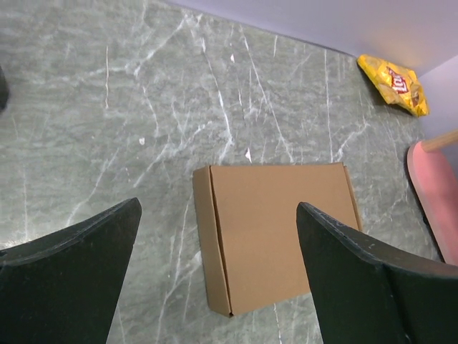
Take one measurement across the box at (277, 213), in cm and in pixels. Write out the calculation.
True size ≈ 17.9 cm
Edges: (271, 165), (289, 297)
Size in the image = sqrt((289 - 271)^2 + (297 - 165)^2) = 133 px
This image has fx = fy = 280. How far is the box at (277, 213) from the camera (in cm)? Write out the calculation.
Distance = focal length * true size / size in the image = 280 * 17.9 / 133 = 37.7 cm
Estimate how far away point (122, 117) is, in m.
0.40
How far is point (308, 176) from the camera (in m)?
0.44
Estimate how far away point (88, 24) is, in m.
0.42
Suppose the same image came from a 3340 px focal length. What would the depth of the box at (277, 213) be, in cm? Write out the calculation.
Distance = focal length * true size / size in the image = 3340 * 17.9 / 133 = 449.5 cm
